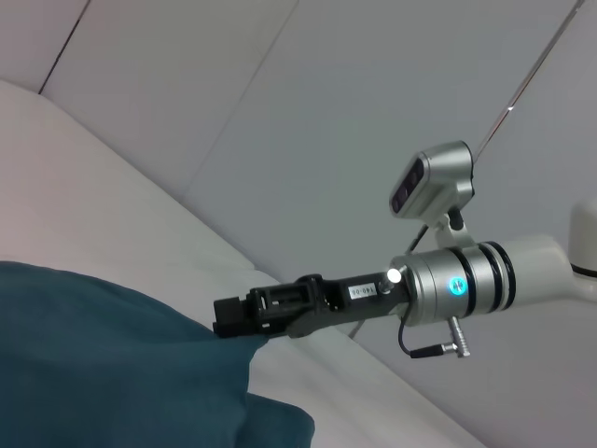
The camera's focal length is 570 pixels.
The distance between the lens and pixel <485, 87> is 0.82m.
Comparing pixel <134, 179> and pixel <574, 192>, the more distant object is pixel <134, 179>.
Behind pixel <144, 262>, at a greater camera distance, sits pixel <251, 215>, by 0.31m.
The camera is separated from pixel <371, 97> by 0.89m.
